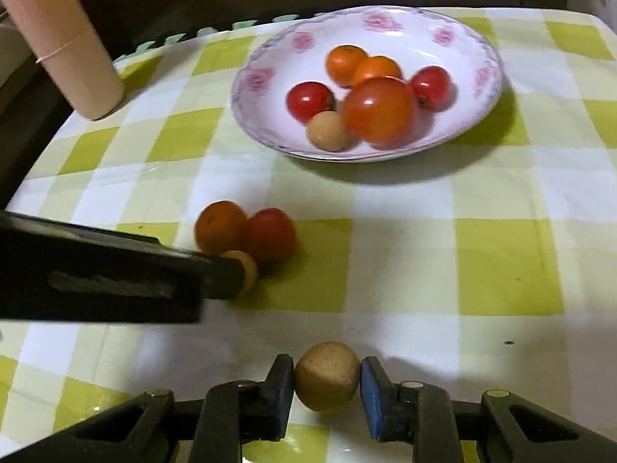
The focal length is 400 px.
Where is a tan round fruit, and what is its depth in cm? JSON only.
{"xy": [328, 368], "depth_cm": 13.0}
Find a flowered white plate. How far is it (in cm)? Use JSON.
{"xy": [419, 38], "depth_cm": 26.0}
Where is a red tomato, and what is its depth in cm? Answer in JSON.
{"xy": [310, 98], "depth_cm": 22.7}
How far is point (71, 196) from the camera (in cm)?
27.6
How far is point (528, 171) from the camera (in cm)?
20.6
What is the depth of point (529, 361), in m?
0.161
